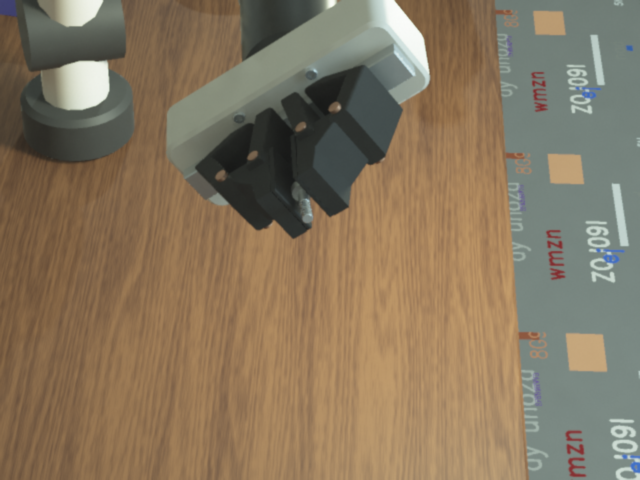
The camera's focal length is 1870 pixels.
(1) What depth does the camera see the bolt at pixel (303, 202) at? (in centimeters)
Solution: ~68.0 centimetres
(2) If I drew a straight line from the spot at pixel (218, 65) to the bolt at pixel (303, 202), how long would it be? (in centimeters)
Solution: ~69.9 centimetres
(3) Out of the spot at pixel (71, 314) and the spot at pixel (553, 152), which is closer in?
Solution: the spot at pixel (71, 314)
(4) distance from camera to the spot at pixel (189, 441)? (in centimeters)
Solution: ~106.5 centimetres
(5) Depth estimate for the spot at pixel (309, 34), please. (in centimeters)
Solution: ~71.8 centimetres
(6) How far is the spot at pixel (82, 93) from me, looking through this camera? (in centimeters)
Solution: ~125.2 centimetres
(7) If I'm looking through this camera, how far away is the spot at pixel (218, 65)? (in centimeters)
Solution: ~136.6 centimetres
